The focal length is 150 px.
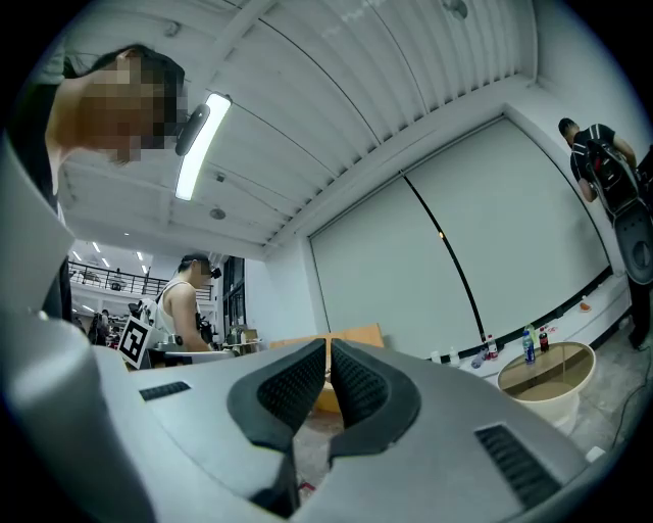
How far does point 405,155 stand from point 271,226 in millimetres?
2292

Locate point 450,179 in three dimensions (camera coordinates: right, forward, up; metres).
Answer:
(1.315, 1.281, 0.928)

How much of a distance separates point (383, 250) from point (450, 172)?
3.934 ft

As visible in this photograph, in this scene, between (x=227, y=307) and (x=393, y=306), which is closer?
(x=393, y=306)

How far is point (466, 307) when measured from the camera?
1.098 meters

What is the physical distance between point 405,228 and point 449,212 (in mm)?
493

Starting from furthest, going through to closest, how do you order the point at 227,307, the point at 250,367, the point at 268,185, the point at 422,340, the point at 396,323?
1. the point at 227,307
2. the point at 268,185
3. the point at 396,323
4. the point at 422,340
5. the point at 250,367

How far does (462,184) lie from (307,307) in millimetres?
2402

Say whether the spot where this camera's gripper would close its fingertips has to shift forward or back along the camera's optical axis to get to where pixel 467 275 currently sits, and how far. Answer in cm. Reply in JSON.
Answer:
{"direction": "forward", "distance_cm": 102.1}

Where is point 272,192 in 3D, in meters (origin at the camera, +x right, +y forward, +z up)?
(-0.782, 1.968, 1.015)

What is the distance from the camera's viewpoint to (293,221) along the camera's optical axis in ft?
8.221

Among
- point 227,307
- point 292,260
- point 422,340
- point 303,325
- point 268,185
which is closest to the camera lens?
point 422,340

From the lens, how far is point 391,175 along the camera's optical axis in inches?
67.34

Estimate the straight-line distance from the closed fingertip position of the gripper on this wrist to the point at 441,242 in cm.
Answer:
168.4

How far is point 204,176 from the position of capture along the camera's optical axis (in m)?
1.407

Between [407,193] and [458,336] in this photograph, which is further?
[407,193]

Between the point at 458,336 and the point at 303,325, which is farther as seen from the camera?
the point at 303,325

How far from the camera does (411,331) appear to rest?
1.397 meters

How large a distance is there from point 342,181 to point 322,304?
5.732 feet

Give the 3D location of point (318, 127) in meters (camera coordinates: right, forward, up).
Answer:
(-0.106, 1.310, 1.463)

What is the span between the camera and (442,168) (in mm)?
1337

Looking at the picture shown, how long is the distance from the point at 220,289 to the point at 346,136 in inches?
282.80

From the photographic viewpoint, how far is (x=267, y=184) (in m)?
1.830

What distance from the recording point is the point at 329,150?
159.7 cm

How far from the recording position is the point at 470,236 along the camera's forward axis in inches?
44.75

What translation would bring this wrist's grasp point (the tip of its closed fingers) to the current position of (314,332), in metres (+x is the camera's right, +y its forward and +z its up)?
(-0.179, 1.835, -0.842)

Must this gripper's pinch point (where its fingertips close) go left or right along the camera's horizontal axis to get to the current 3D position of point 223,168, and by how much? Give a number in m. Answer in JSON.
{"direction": "left", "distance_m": 1.222}
